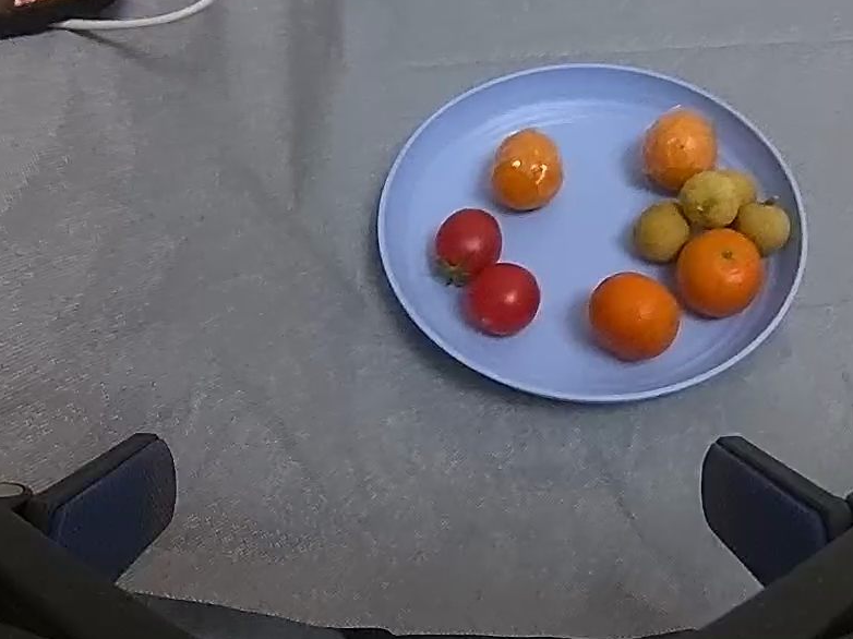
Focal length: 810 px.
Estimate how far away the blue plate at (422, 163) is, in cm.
37.8
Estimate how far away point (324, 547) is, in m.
0.27
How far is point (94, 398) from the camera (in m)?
0.24
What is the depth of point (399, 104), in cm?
45.7
